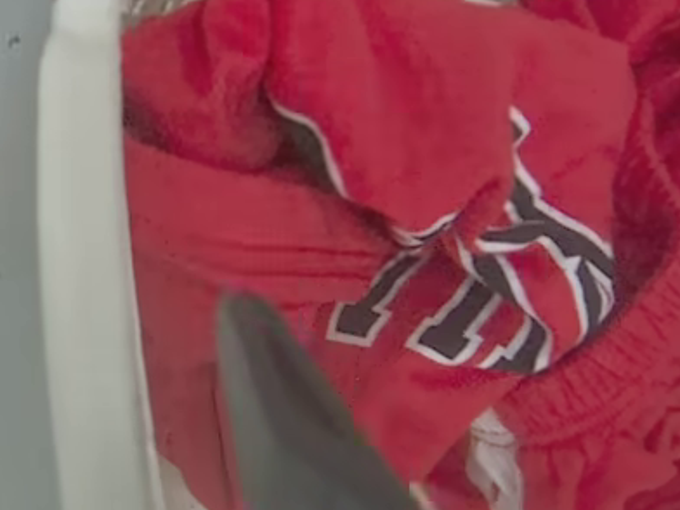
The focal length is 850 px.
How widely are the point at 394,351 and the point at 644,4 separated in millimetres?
118

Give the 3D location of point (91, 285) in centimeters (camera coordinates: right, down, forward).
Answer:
(-3.4, 0.4, 11.6)

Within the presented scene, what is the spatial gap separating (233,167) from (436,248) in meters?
0.065

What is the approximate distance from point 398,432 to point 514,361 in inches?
1.31

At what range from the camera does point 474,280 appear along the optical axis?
23.1cm

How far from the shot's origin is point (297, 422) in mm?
83

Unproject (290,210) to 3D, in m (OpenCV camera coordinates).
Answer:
(-0.011, -0.010, 0.191)

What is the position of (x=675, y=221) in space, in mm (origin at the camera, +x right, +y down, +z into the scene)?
(80, -8, 244)

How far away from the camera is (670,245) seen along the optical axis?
244 mm

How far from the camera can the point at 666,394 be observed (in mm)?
251

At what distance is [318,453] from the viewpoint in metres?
0.079

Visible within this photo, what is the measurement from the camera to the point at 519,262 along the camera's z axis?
0.224 m

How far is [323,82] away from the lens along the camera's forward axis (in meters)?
0.183

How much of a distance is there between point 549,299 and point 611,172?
0.147ft

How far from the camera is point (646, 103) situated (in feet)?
0.838

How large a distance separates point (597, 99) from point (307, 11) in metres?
0.092

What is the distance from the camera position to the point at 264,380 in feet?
0.287
